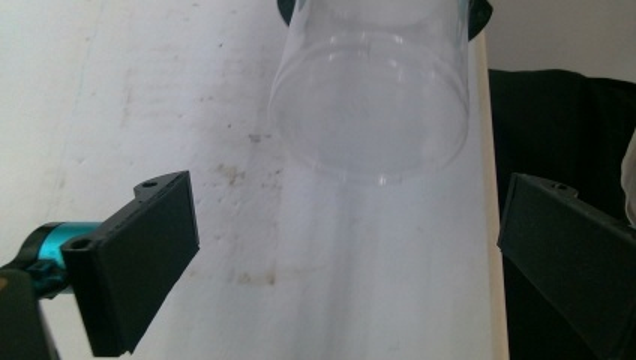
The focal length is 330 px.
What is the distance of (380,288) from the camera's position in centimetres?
21.2

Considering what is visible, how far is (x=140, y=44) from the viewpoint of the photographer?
255 millimetres

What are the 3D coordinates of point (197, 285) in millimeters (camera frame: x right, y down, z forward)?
(-79, 69, 211)

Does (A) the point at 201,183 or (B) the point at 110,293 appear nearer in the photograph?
(B) the point at 110,293

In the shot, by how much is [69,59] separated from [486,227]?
33.6 centimetres

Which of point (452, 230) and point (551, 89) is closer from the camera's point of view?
point (452, 230)

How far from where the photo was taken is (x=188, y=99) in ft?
0.799

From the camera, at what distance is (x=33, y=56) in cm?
25.2

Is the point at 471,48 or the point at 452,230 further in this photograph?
the point at 471,48

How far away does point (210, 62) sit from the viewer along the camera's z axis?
0.251 m

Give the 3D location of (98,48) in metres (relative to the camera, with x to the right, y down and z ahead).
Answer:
(-0.173, -0.103, 0.254)

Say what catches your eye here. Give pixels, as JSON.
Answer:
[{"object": "clear plastic cup", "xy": [372, 105]}]

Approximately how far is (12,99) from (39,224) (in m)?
0.101

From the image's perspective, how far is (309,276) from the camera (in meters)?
0.213

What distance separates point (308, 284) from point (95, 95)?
212mm

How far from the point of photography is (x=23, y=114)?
0.241 m

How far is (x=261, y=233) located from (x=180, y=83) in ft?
0.430

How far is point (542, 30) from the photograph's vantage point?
0.808 m
